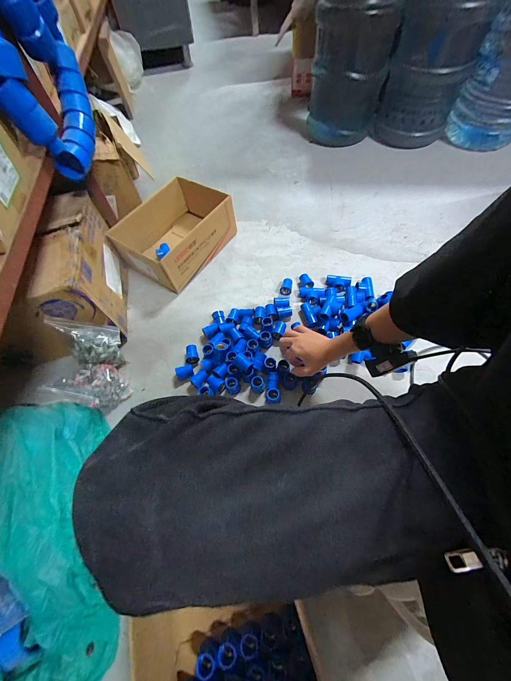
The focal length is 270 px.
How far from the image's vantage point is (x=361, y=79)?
887 millimetres

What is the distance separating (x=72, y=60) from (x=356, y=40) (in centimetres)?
79.0

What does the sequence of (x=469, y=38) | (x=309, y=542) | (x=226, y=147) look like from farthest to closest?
(x=226, y=147), (x=469, y=38), (x=309, y=542)

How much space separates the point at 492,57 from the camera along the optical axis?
2.610 ft

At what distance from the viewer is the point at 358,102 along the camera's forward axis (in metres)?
1.001

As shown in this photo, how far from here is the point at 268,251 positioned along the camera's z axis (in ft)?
2.707

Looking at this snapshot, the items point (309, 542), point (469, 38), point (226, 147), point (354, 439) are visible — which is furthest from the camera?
point (226, 147)

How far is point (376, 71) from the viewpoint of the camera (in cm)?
86.8

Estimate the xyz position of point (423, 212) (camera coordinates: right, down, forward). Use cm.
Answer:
(53.9, -41.1, 85.6)

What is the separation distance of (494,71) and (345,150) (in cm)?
44.7

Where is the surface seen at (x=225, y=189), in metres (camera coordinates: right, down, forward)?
(-0.110, -0.558, 0.989)

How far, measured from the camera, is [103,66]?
1026 mm

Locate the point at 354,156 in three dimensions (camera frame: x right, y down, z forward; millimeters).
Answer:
(385, -717, 1041)

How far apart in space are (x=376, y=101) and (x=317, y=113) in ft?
0.791

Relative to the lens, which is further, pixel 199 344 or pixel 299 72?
pixel 299 72

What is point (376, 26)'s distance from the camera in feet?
2.537

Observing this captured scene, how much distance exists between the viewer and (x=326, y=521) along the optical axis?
6.01 inches

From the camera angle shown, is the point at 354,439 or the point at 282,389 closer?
the point at 354,439

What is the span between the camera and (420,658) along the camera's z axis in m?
0.397

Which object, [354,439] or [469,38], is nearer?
[354,439]

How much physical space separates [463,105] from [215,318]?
3.673 feet

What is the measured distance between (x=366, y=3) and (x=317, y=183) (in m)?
0.441

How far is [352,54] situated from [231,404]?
1.150 metres
